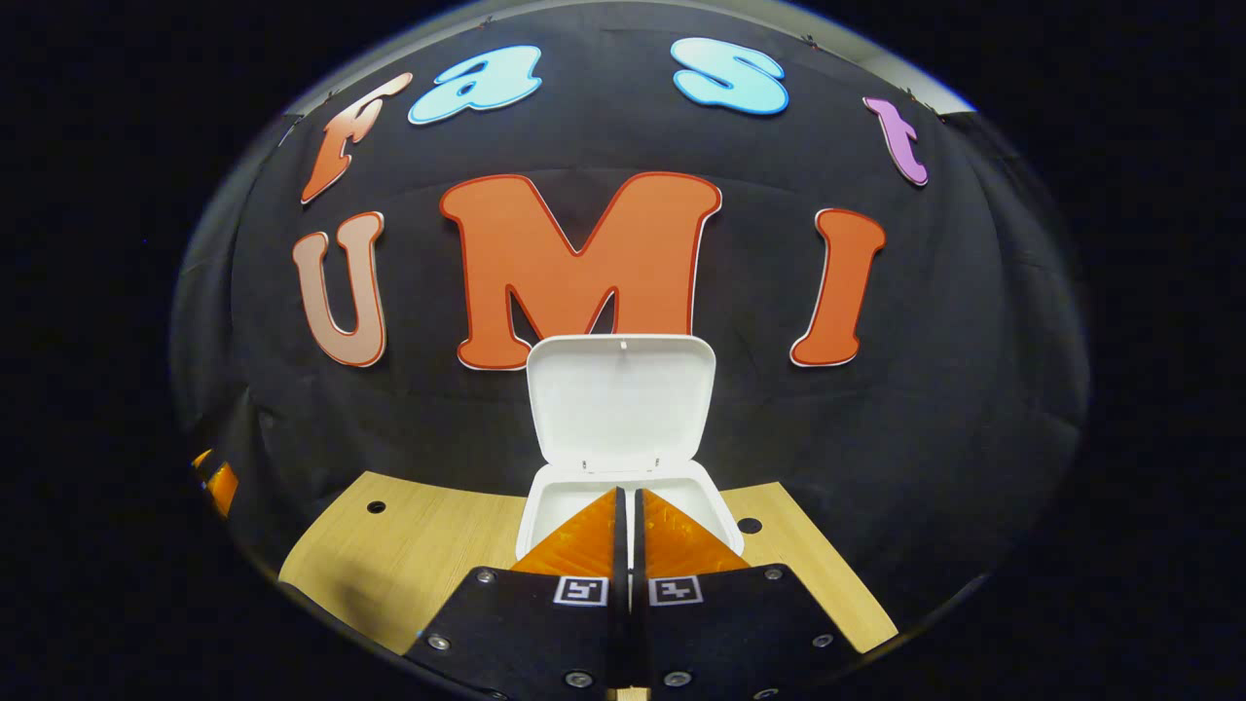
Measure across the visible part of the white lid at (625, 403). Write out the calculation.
True size ≈ 20.5 cm
Opposite edges: (531, 403), (709, 403)
Apparent size = 709 - 531 = 178 px
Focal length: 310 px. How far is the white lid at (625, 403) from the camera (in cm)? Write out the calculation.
Depth = focal length * true size / apparent size = 310 * 20.5 / 178 = 35.7 cm
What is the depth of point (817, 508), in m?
0.587
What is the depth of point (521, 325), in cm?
39.3
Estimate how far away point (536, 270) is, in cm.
36.7
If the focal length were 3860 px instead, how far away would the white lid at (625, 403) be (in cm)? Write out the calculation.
Depth = focal length * true size / apparent size = 3860 * 20.5 / 178 = 444.6 cm
